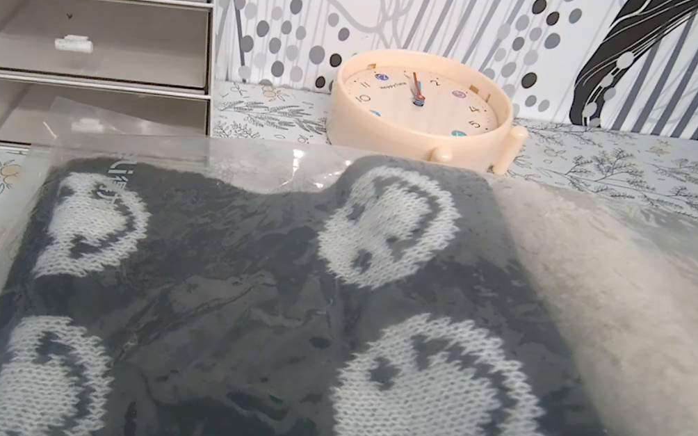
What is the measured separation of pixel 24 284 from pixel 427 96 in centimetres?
30.2

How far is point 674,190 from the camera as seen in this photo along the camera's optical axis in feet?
1.352

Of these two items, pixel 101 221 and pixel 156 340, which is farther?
pixel 101 221

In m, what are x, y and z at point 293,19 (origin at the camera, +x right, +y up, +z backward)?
(-0.051, 0.157, -0.420)

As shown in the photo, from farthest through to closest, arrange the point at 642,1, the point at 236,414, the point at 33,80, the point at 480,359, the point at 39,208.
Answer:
1. the point at 642,1
2. the point at 33,80
3. the point at 39,208
4. the point at 480,359
5. the point at 236,414

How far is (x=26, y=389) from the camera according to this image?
0.127 m

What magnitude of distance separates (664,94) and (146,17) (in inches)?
17.64

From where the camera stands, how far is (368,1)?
1.381ft

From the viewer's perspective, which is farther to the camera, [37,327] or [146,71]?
[146,71]

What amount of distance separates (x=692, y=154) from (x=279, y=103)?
0.333m

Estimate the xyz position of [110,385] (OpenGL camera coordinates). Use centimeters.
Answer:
(-7.7, -5.1, -13.6)

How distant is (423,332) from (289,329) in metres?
0.046

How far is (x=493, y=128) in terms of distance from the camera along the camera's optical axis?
0.360 metres

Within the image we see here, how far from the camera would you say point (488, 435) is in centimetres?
14.4

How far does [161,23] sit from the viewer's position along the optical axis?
0.248m

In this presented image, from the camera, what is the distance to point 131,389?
13.7 centimetres

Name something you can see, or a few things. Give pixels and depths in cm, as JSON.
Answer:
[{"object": "black-and-white patterned knit", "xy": [210, 311], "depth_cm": 16.8}]

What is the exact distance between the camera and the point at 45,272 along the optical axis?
16.0 cm
